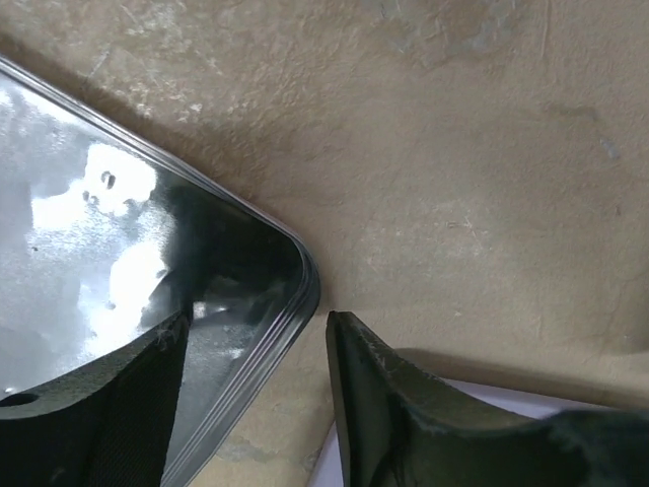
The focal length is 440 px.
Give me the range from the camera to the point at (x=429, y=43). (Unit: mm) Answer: Looks like 127 mm.
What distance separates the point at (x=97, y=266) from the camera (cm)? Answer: It's about 14.0 cm away.
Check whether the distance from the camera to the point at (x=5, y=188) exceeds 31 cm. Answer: no
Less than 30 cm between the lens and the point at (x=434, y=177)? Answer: yes
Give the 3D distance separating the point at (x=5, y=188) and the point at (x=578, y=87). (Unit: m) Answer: roughly 0.178 m
